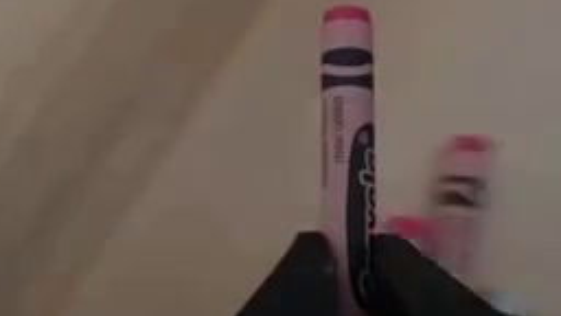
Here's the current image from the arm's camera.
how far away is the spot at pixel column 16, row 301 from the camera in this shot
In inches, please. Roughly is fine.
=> 5 in.
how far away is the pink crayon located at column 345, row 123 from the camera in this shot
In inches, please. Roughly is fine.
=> 4 in.
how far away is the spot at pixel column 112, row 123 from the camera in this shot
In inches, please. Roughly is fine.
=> 6 in.
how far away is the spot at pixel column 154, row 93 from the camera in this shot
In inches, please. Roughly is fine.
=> 6 in.
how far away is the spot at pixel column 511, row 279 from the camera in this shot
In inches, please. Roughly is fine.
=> 6 in.
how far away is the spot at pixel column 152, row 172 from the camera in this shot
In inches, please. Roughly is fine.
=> 6 in.
